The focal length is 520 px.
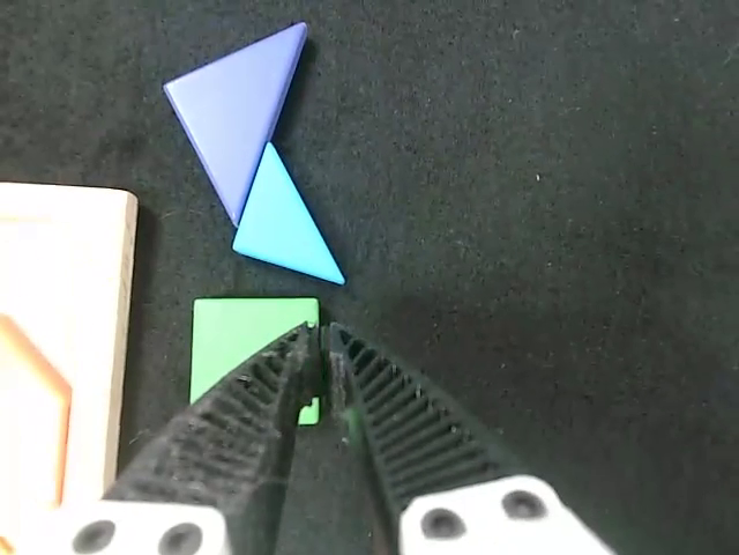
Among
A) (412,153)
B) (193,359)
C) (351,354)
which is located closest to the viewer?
(351,354)

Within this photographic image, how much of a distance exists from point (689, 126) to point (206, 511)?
190 millimetres

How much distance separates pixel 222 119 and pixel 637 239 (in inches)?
5.46

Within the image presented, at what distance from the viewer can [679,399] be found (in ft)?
0.55

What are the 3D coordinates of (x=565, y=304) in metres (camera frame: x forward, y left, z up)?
(0.169, -0.065, -0.011)

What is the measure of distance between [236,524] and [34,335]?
0.11 metres

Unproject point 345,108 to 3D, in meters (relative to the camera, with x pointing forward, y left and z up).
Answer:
(0.173, 0.006, 0.053)

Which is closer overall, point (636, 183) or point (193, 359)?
point (193, 359)

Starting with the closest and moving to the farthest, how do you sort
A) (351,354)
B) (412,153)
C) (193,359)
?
(351,354) < (193,359) < (412,153)

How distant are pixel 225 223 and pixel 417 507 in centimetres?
11.2

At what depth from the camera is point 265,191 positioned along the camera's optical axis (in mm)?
159

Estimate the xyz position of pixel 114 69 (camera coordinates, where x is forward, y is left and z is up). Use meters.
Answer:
(0.169, 0.079, 0.064)

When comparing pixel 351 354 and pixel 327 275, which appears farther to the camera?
pixel 327 275

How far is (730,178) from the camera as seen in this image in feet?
0.59

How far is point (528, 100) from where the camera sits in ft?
0.58

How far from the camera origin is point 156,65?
17.0 centimetres

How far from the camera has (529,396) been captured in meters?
0.16

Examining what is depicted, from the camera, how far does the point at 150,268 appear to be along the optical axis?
0.16 m

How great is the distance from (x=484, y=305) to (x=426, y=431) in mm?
79

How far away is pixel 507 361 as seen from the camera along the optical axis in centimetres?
16.4

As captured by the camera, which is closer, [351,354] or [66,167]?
[351,354]

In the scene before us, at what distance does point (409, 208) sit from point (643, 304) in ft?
0.27

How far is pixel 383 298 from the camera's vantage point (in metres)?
0.16
